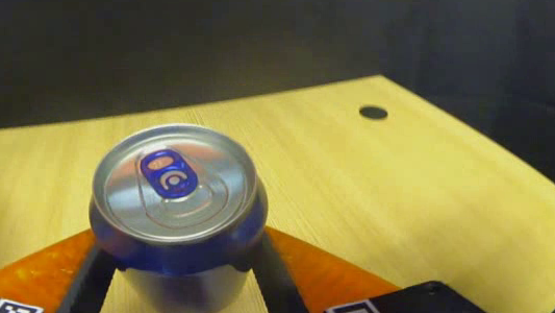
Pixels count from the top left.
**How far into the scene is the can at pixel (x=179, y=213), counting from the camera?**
The depth is 104 millimeters.

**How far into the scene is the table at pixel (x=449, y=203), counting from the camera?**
The depth is 418 millimeters.

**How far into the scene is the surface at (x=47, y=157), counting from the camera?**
The depth is 433 millimeters.

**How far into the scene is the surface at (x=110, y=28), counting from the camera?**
The depth is 413 millimeters.

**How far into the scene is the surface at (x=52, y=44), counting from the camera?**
The depth is 390 millimeters.

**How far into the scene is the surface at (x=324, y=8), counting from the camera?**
The depth is 531 millimeters.

